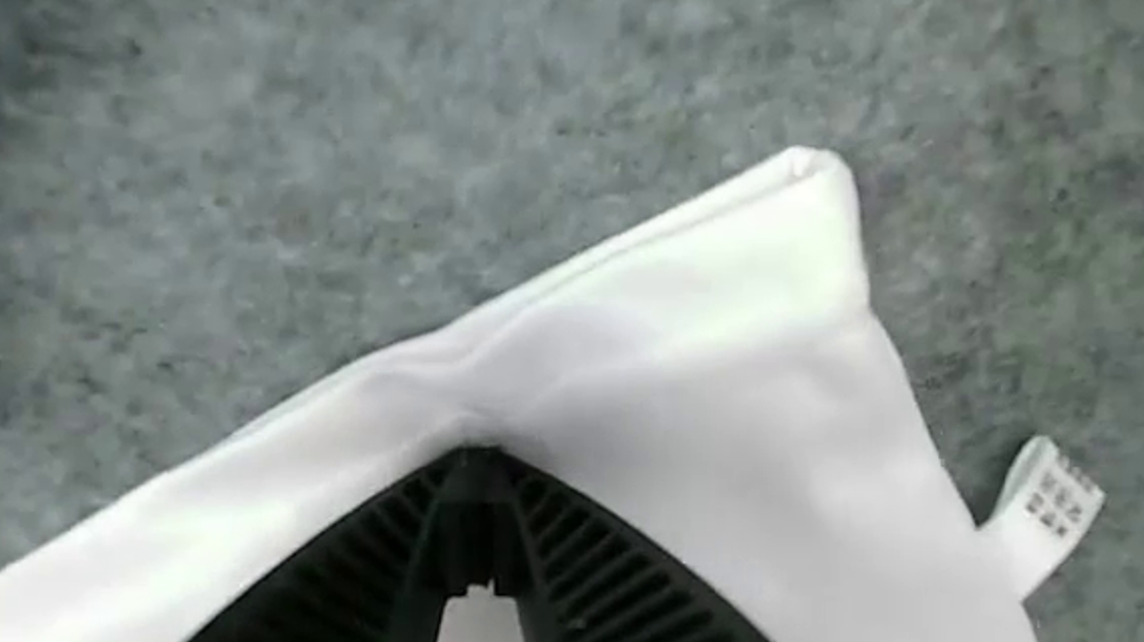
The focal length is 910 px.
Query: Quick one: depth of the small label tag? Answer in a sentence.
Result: The depth of the small label tag is 0.121 m.
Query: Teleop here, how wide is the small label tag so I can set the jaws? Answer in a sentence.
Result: The real-world width of the small label tag is close to 0.014 m.
